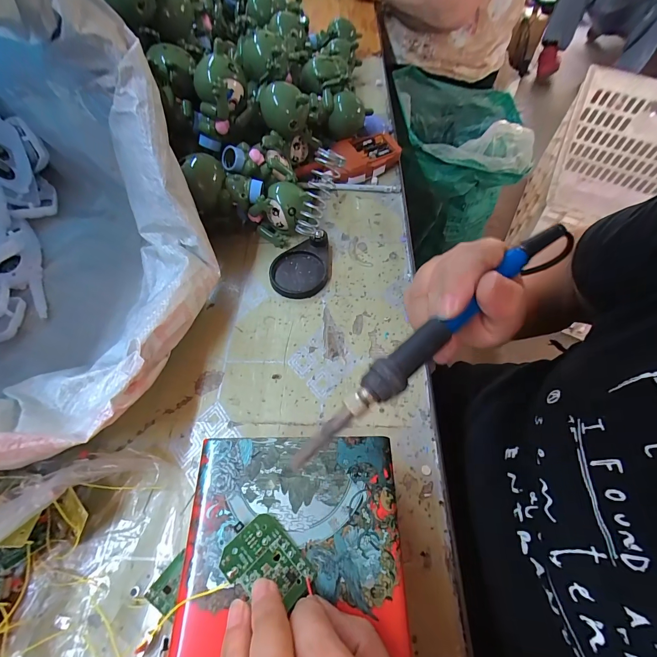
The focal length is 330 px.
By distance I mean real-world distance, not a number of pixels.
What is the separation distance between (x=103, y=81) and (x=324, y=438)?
0.333 metres

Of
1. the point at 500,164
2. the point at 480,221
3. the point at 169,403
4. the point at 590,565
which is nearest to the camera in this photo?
the point at 590,565

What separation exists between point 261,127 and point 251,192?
123mm

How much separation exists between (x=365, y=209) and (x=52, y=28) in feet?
1.086

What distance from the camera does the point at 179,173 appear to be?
1.080 feet

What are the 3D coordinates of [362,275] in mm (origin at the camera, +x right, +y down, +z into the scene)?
(41, -62, 394)

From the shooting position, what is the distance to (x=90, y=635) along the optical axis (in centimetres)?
23.1

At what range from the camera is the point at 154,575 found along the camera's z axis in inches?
9.30

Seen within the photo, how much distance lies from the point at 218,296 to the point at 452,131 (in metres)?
0.853

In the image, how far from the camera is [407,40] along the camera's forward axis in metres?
0.827

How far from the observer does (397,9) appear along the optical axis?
815mm

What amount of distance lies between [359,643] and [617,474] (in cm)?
16.5

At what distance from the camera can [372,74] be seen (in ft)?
2.099

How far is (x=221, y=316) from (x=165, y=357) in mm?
77

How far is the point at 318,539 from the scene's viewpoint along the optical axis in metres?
0.182

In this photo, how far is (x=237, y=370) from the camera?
335 mm

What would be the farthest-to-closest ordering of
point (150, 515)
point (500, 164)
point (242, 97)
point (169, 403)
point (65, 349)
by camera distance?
point (500, 164)
point (242, 97)
point (65, 349)
point (169, 403)
point (150, 515)

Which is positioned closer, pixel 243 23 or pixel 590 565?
pixel 590 565

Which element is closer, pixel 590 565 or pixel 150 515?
pixel 590 565

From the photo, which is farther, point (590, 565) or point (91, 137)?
point (91, 137)

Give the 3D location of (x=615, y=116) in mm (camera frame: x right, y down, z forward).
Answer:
(1058, -781, 1230)

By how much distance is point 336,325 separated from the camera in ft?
1.177

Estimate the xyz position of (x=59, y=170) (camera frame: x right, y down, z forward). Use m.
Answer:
(-0.385, -0.226, 0.478)
